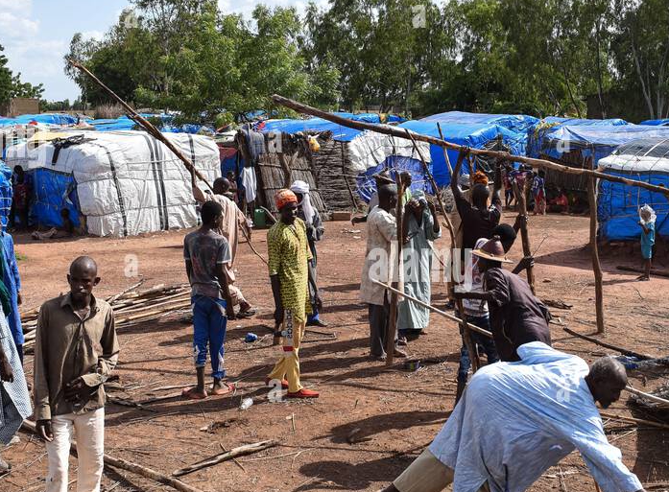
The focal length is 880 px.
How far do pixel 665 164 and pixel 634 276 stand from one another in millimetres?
3822

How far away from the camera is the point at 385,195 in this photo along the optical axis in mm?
9071

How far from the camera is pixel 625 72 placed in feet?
131

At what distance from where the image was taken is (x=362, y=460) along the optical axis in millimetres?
6526

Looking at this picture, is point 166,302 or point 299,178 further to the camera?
point 299,178

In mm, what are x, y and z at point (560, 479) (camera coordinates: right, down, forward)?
(1545, 1598, 5821)

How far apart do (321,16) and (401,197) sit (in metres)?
35.3

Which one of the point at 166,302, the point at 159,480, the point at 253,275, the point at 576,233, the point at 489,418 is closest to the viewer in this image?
the point at 489,418

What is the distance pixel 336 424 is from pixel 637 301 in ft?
23.2

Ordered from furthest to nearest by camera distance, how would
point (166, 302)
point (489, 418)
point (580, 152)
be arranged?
1. point (580, 152)
2. point (166, 302)
3. point (489, 418)

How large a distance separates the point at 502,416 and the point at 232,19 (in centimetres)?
2146

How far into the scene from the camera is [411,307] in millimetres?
9565

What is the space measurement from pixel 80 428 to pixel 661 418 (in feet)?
14.0

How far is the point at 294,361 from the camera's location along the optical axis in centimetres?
794

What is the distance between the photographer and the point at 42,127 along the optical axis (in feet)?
90.5

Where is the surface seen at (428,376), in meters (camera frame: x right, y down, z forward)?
(0.94, 1.30, 8.62)

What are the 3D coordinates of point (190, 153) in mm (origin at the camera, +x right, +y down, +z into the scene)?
(-3538, -2265, 22561)

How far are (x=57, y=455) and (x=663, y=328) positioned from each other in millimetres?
8092

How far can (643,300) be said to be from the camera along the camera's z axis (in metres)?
12.8

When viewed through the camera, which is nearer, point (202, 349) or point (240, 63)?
point (202, 349)

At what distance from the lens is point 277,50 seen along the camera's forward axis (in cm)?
2437

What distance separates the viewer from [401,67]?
4025 cm

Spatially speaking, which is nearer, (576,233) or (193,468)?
(193,468)
